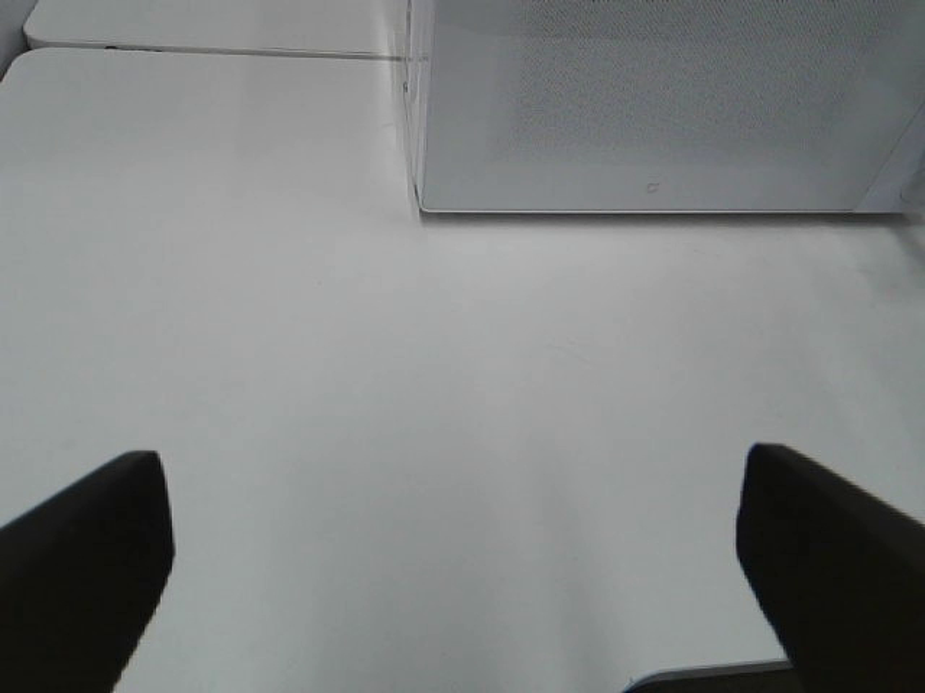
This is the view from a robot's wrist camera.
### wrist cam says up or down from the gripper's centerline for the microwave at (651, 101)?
Up

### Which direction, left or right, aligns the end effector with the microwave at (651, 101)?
Right

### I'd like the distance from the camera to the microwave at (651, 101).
About 18.5 inches

